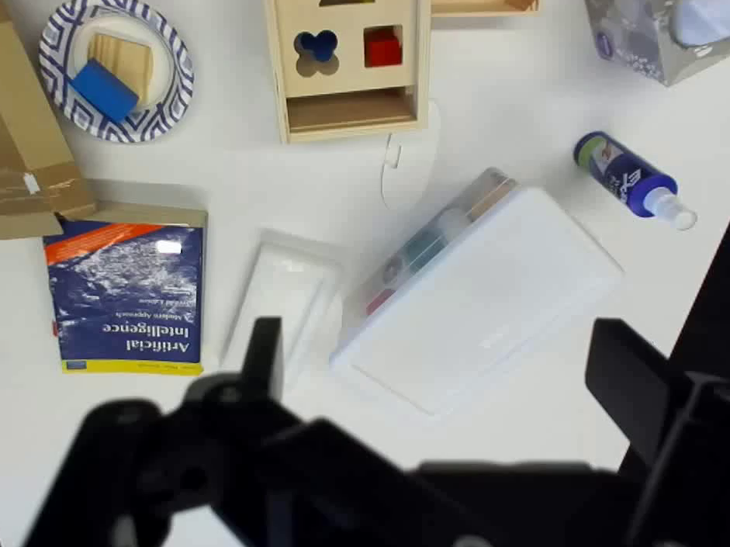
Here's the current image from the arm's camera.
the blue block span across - 4.3 cm.
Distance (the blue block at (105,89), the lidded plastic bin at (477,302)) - 46.0 cm.
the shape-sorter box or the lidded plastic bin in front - The shape-sorter box.
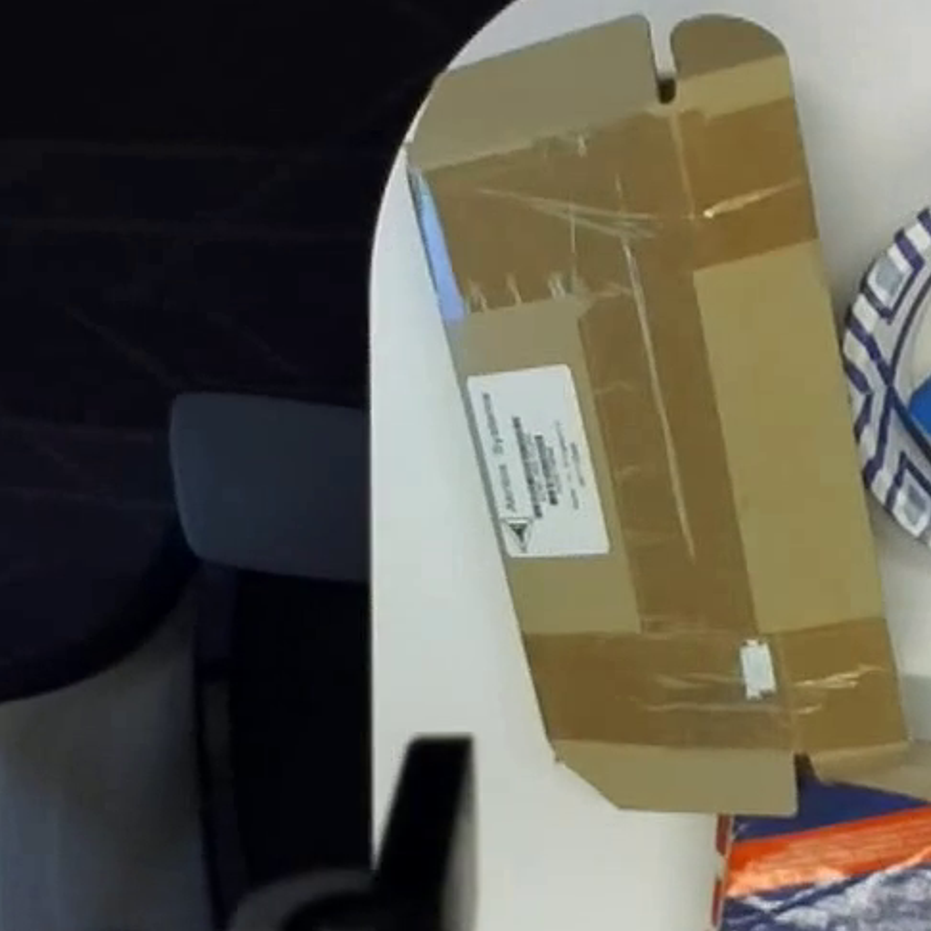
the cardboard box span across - 15.2 cm.
